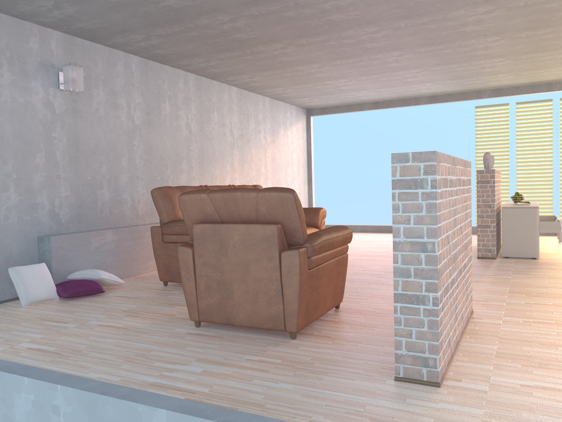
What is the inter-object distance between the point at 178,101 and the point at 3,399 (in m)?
4.66

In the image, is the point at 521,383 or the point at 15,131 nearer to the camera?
the point at 521,383

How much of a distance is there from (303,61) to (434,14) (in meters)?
1.94

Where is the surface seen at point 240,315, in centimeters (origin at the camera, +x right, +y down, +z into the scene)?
(-25, 65, 304)

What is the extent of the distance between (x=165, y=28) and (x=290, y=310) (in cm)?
316

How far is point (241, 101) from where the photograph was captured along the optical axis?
763 cm

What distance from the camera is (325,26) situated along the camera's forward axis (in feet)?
15.6

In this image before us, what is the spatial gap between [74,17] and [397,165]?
3.49m

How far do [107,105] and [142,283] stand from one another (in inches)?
76.5

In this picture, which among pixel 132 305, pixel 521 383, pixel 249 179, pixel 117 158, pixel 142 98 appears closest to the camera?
pixel 521 383

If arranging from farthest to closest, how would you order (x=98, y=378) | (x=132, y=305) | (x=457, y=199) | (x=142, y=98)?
1. (x=142, y=98)
2. (x=132, y=305)
3. (x=457, y=199)
4. (x=98, y=378)

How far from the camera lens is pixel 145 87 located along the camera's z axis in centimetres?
572

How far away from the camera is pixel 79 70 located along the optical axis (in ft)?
15.3

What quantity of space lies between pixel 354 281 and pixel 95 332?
2.40 meters

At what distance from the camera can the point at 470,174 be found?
3.36m

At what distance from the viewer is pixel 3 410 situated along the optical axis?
2.17 metres

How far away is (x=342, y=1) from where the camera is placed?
13.5 ft

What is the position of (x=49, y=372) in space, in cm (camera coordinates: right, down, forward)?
(-101, 71, 213)

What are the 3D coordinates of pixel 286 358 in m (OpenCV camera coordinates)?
(0.03, 0.79, 2.61)

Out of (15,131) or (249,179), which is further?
(249,179)

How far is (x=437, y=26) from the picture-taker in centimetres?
485

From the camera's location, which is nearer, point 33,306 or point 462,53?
point 33,306

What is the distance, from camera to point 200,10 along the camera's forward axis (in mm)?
4236
